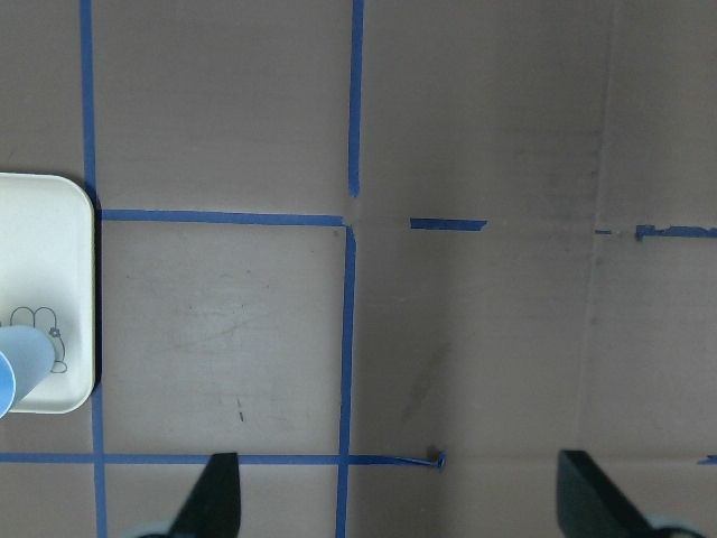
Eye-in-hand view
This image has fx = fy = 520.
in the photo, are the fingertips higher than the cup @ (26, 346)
no
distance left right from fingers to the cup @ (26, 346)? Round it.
left by 12 in
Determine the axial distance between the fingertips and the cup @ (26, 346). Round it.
11 in
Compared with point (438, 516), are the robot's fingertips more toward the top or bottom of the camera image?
top
